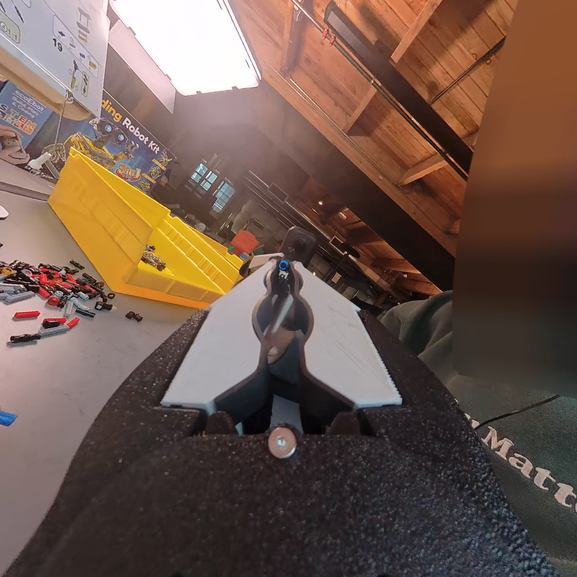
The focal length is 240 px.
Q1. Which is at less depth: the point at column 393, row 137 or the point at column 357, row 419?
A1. point at column 357, row 419

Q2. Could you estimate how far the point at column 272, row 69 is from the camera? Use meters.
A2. 3.49

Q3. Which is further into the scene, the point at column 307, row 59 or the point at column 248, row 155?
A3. point at column 248, row 155

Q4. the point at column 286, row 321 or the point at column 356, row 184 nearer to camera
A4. point at column 286, row 321

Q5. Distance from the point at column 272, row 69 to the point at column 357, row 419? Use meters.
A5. 4.68

